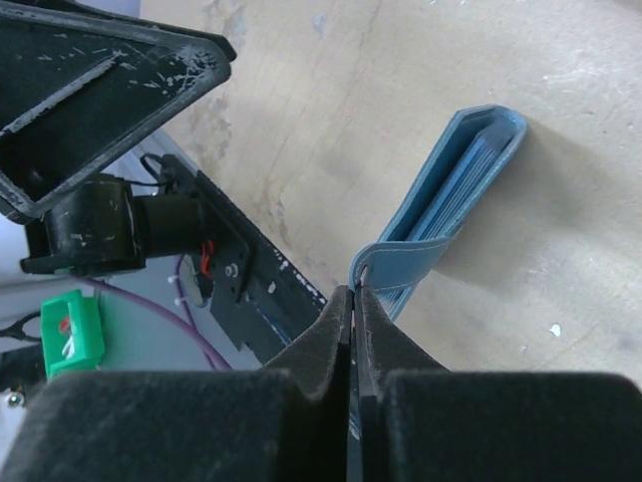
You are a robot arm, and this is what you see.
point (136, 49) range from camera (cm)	14.7
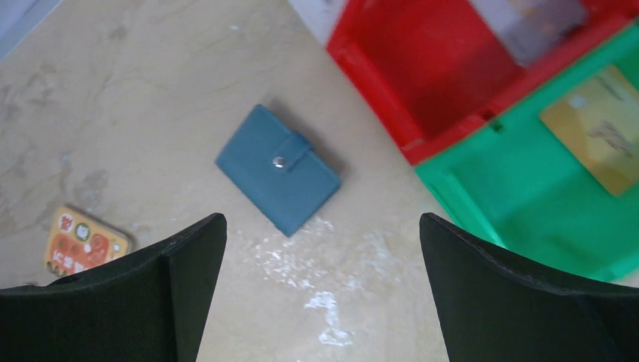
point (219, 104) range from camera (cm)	32.7
